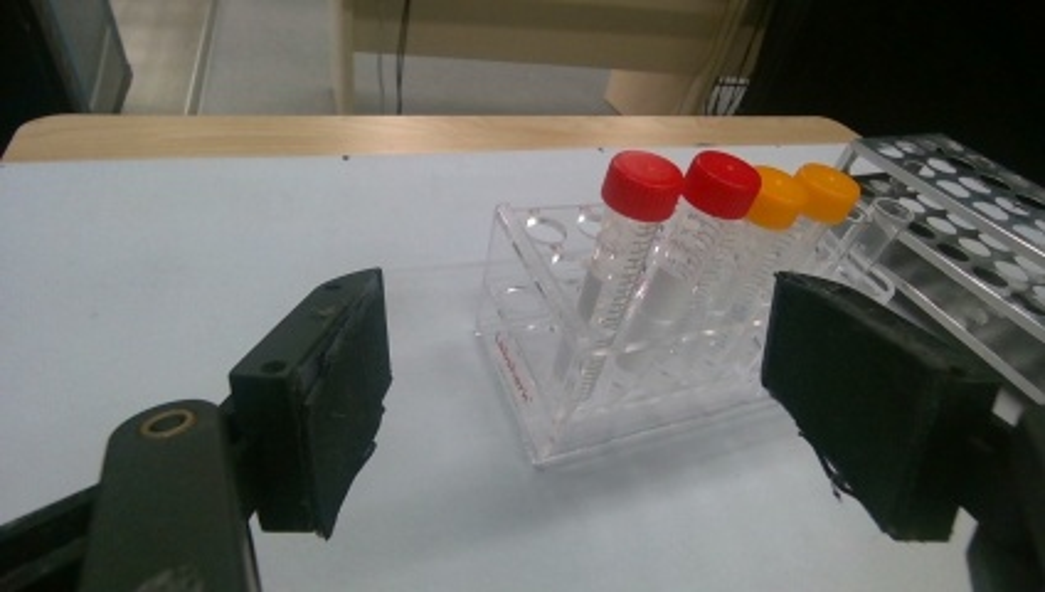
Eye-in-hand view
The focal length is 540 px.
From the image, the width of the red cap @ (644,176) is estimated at 2.0 centimetres.
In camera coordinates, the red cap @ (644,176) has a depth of 14.2 centimetres.
